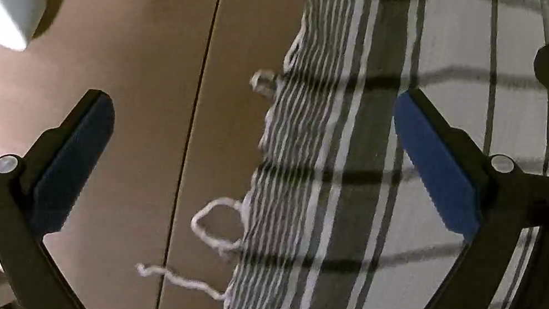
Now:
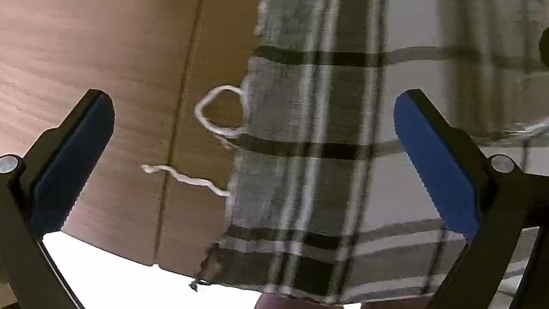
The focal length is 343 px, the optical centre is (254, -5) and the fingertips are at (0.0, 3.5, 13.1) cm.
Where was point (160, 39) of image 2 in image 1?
[156, 117]
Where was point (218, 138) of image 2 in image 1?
[215, 250]
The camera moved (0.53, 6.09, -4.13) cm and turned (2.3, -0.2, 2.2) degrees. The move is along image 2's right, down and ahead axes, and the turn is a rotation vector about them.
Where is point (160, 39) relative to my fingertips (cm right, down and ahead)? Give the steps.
Same point in image 1: (156, 117)
Lens distortion: too large to triangulate
Estimated depth ≈ 21.0 cm
Right of the camera ≈ -5.9 cm
Down from the camera ≈ 2.8 cm
From the fingertips = (right, down, depth) - fingertips = (-5.9, 2.8, 21.0) - (0.0, 3.5, 13.1) = (-5.9, -0.7, 7.9) cm
Is that point where the fingertips would close? no
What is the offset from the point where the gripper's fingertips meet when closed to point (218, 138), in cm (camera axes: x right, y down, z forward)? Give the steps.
Same point in image 1: (215, 250)
Lens distortion: too large to triangulate
Estimated depth ≈ 18.5 cm
Right of the camera ≈ -2.0 cm
Down from the camera ≈ 8.3 cm
From the fingertips = (right, down, depth) - fingertips = (-2.0, 8.3, 18.5) - (0.0, 3.5, 13.1) = (-2.0, 4.8, 5.4) cm
Is that point where the fingertips would close? no
